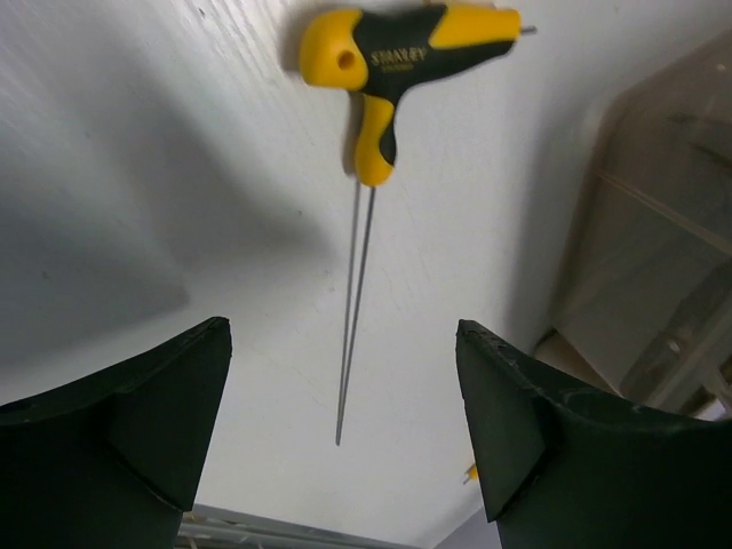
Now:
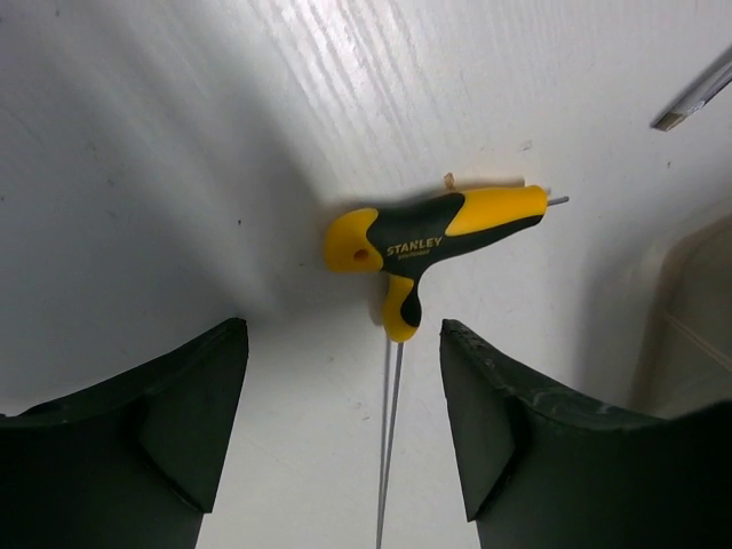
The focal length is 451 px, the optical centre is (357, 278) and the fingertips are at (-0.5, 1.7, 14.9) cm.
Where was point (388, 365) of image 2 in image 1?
[356, 217]
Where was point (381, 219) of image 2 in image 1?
[366, 20]
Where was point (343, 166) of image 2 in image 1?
out of view
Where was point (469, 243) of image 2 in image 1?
[448, 66]
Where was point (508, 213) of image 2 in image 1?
[485, 32]
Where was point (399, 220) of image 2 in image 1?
[383, 23]
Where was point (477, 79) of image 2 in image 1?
out of view
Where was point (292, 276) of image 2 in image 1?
[260, 98]
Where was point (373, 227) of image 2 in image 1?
[359, 27]
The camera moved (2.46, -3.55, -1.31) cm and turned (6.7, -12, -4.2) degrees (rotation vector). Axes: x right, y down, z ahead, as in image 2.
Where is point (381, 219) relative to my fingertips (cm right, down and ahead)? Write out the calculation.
In image 1: (366, 20)
Lens distortion: small
Corrected for the turn = (366, 20) rotated by (-6.7, 12, 4.2) degrees = (476, 84)
Shift in y = 84 - 219 = -135 px
Pixels from centre = 84 - 278 = -194 px
Depth = (focal length * move down - pixels from centre * move ahead) / shift = (451 * (-3.55) - (-194) * (-1.31)) / (-135) = (-1601.05 - 254.14) / (-135) = -1855.19 / (-135) = 13.7 cm
Right of the camera = (x - centre x) * depth / focal length = (381 - 357) * 13.7 / 451 = 0.7 cm
Down from the camera = (y - centre y) * depth / focal length = (219 - 278) * 13.7 / 451 = -1.8 cm
Offset = (right, down, depth) - fingertips = (0.7, -1.8, 13.7) - (-0.5, 1.7, 14.9) = (1.2, -3.5, -1.2) cm
Would the fingertips close on that exact spot? no
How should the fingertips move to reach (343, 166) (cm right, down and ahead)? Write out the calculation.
In image 1: out of view, so can't triangulate
Estimated depth ≈ 13.1 cm
Right of the camera = (x - centre x) * depth / focal length = (343 - 357) * 13.1 / 451 = -0.4 cm
Down from the camera = (y - centre y) * depth / focal length = (166 - 278) * 13.1 / 451 = -3.3 cm
Offset = (right, down, depth) - fingertips = (-0.4, -3.3, 13.1) - (-0.5, 1.7, 14.9) = (0.1, -5.0, -1.8) cm
Would the fingertips close on that exact spot? no
